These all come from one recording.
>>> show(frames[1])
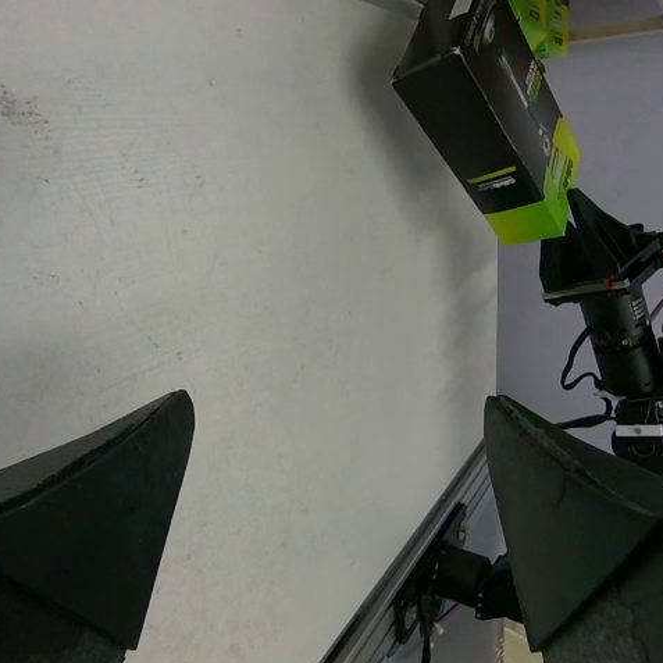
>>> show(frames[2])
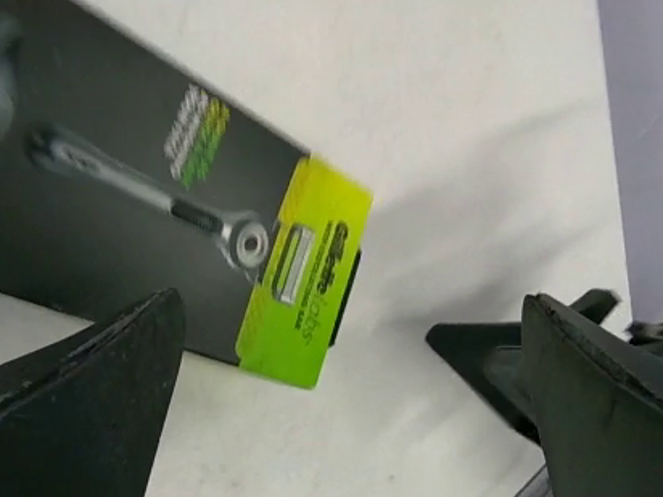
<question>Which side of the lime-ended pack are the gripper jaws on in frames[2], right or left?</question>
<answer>Right</answer>
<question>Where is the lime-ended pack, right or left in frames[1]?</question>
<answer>Right</answer>
